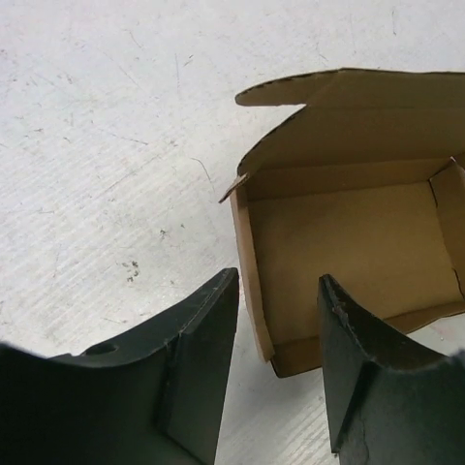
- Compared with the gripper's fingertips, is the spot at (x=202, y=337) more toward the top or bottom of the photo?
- bottom
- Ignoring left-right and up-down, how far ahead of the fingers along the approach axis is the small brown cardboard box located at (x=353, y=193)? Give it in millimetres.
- ~81 millimetres
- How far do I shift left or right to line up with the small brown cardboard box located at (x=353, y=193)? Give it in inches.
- 1.6 inches to the right
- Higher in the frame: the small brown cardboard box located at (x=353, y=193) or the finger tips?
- the small brown cardboard box located at (x=353, y=193)
